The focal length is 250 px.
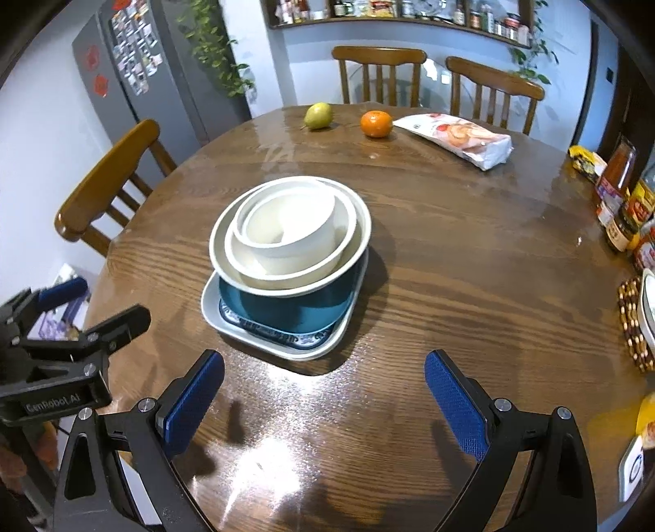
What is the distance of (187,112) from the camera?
87.4cm

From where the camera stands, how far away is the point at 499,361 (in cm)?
18.6

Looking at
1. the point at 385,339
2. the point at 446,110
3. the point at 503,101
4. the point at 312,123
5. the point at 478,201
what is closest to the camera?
the point at 385,339

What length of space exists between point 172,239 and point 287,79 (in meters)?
1.349

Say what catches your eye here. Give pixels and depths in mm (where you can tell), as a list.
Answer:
- cream bowl [246, 262]: 201 mm
- small white bowl [291, 229]
- white dish [649, 308]
- teal bowl [295, 307]: 219 mm

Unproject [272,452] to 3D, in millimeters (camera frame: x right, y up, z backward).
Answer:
(-45, -144, -171)

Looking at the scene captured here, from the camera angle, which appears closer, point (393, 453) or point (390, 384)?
point (393, 453)

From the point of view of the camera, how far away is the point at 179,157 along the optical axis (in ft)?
3.673

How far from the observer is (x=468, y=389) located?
0.252 feet

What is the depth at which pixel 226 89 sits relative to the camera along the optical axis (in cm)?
101.1

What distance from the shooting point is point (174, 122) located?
91.5cm

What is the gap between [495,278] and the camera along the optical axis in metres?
0.233

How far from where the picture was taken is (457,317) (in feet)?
0.714

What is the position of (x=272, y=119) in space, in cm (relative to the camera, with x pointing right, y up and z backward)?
(-14.0, 42.0, -55.4)

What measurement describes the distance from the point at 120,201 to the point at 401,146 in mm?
674

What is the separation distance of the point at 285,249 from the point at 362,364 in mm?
116

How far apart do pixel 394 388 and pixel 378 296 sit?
90 mm

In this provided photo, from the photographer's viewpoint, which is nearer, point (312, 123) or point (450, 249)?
point (450, 249)
